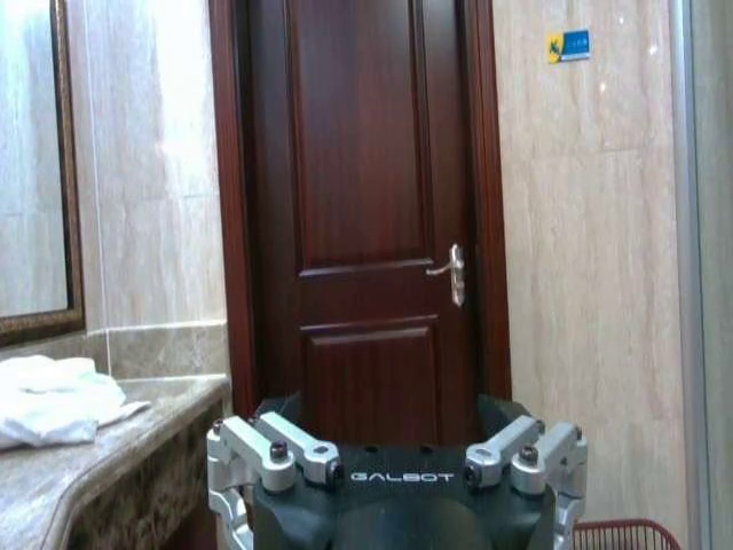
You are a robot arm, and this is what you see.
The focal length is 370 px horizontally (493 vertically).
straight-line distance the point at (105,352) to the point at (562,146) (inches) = 54
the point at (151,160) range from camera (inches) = 43
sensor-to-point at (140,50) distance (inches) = 43
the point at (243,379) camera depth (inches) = 42
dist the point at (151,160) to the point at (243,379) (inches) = 22
